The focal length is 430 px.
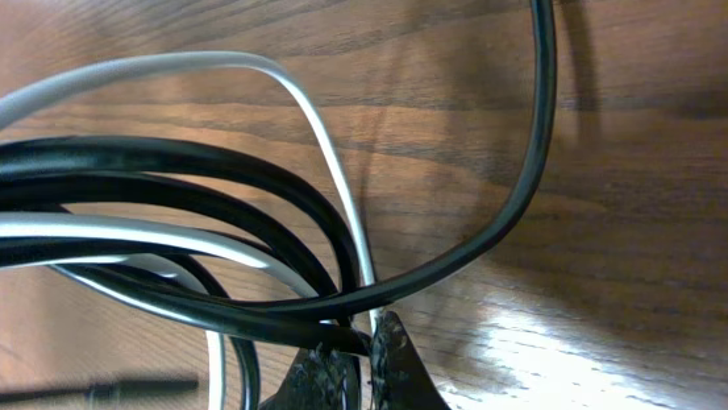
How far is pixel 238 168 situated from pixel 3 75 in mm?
505

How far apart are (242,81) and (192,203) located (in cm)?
10.9

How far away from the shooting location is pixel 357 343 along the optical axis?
0.090m

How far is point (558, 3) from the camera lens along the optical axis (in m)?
0.103

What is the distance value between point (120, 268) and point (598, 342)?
10.4 centimetres

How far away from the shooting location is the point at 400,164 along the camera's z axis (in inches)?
5.18

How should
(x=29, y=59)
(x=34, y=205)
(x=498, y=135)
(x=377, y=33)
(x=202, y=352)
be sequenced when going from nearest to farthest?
(x=34, y=205)
(x=498, y=135)
(x=377, y=33)
(x=202, y=352)
(x=29, y=59)

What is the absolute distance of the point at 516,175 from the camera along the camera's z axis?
11.0 cm

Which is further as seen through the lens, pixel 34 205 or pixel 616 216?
pixel 616 216

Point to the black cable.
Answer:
[537, 143]

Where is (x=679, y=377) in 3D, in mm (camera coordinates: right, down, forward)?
(66, 36, 91)

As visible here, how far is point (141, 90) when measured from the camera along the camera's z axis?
0.235m

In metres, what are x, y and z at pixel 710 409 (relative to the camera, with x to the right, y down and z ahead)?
(0.070, 0.041, 0.089)

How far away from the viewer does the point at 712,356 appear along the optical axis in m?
0.088

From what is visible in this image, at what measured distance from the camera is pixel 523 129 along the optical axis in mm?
109

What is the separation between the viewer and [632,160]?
0.311 feet

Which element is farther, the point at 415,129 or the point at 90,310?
the point at 90,310

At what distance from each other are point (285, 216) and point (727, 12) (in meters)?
0.134
